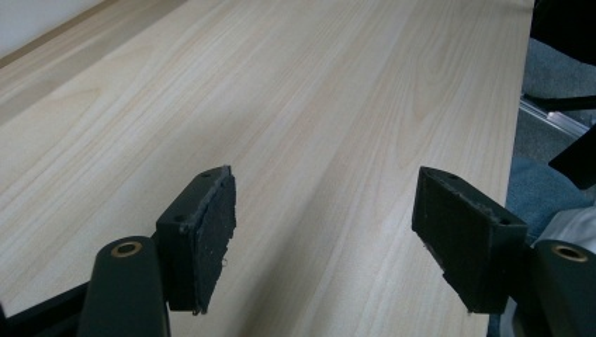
Which object lies further away from the lens, the spot at pixel (454, 236) or the spot at pixel (17, 34)?
Answer:
The spot at pixel (17, 34) is the farther one.
Depth estimate for the spot at pixel (426, 281), please. No need to be exact.
Answer:
Roughly 15 centimetres from the viewpoint.
From the camera, how far is the spot at pixel (179, 16)? No need to be exact.
Answer:
Depth: 20 centimetres.
What's the distance to the spot at pixel (426, 117) from the camera position? No need to be exact.
Answer:
That's 21 centimetres.
Please tell me the depth of the spot at pixel (44, 247) as seen from the camera. No need to be exact.
Answer:
13 centimetres or so.
The spot at pixel (426, 281) from the spot at pixel (325, 292), distance? No need to be exact.
Answer:
Around 5 centimetres.
